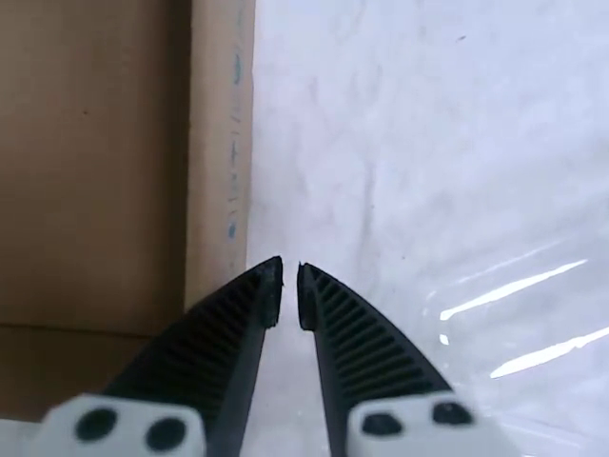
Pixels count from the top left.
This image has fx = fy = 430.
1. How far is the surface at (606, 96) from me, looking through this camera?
14.2 cm
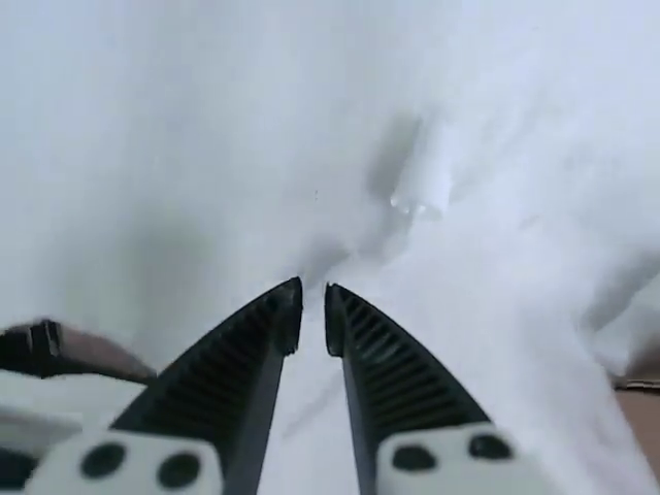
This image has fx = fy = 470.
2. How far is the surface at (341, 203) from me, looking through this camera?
22.8 cm
